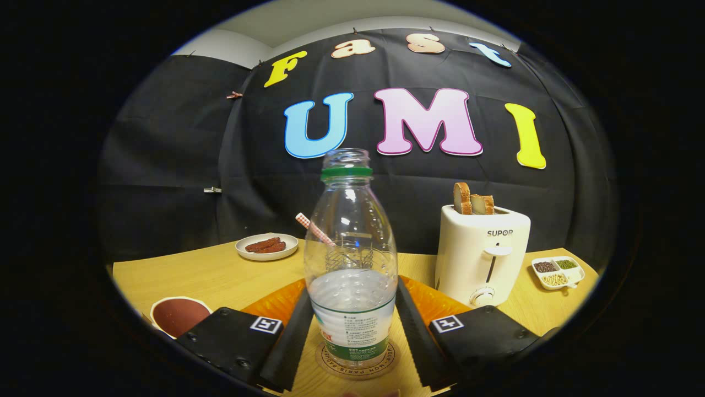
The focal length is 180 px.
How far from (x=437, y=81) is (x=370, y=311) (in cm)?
74.7

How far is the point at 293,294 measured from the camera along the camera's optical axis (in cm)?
10.7

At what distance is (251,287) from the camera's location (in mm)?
279

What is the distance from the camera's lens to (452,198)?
479 millimetres

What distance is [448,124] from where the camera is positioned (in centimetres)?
46.4

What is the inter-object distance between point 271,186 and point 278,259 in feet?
1.488

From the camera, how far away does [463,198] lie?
247 mm

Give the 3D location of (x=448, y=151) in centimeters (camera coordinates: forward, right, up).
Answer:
(47.4, 27.3, 18.5)

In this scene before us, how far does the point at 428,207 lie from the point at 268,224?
0.701 m

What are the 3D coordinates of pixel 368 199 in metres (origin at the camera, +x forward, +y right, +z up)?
(0.105, 0.006, 0.004)

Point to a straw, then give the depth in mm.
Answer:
[313, 227], 104 mm

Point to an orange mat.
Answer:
(275, 303)

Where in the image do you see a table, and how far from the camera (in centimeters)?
(220, 275), 30.9 centimeters

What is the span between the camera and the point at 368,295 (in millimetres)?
92

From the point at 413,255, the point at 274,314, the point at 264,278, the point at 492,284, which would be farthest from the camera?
the point at 413,255

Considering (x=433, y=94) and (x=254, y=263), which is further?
(x=433, y=94)

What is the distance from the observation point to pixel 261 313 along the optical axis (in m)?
0.076

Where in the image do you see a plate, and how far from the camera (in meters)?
(267, 246), 0.476 meters

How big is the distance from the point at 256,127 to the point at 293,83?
33.2 cm

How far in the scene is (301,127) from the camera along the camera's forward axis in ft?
2.168

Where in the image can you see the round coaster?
(330, 361)

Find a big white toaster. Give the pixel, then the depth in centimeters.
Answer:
(483, 253), 16.6 centimeters

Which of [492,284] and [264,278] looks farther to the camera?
[264,278]
